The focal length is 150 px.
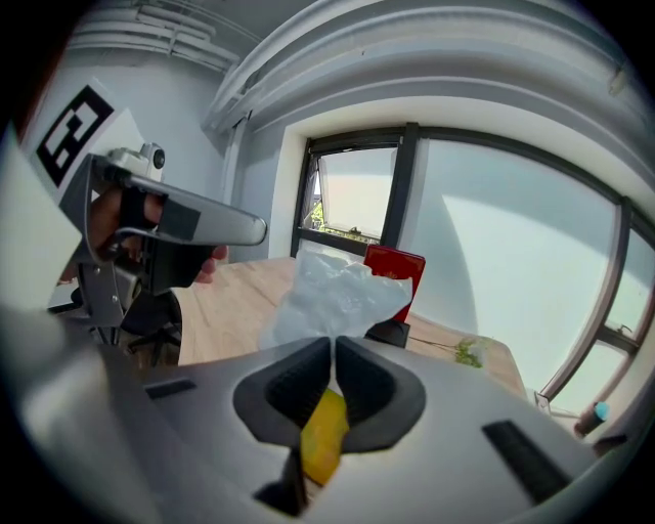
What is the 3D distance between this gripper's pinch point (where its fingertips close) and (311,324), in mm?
15

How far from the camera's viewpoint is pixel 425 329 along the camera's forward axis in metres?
0.51

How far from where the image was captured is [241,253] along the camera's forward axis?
1686 millimetres

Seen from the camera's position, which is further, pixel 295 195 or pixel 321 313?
pixel 295 195

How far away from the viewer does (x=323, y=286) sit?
4.81 inches

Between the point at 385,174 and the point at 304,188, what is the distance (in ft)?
2.36

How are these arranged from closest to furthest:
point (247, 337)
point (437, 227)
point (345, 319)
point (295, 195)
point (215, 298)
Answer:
point (345, 319)
point (247, 337)
point (215, 298)
point (437, 227)
point (295, 195)

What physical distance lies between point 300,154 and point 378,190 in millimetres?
782

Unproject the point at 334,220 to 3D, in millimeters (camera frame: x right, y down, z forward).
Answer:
(32, -396, 1486)

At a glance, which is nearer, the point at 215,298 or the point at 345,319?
the point at 345,319

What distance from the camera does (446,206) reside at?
0.78 metres

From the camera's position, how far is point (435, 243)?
85.6 centimetres

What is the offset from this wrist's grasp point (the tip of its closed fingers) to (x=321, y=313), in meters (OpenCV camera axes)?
(0.000, -0.011, 0.012)

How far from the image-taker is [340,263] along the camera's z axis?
131 mm

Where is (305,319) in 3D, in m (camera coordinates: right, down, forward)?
(-0.021, 0.048, 0.121)

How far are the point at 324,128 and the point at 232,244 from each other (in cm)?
141.0

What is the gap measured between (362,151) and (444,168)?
2.191 feet

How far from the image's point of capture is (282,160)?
1137 millimetres

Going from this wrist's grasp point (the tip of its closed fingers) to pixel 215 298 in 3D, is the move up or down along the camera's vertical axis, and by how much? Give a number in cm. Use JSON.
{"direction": "down", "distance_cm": 8.5}

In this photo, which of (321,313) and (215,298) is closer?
(321,313)

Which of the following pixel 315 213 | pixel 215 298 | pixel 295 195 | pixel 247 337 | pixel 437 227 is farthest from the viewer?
pixel 315 213

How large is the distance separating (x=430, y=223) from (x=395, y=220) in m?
0.22

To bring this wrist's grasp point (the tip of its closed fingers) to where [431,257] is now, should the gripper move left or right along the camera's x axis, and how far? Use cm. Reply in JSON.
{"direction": "right", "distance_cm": 64.5}

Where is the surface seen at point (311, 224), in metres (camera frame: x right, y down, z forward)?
(-0.194, -0.366, 1.530)

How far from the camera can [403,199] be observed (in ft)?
2.86

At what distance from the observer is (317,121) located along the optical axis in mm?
920

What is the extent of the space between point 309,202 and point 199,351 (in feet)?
4.63
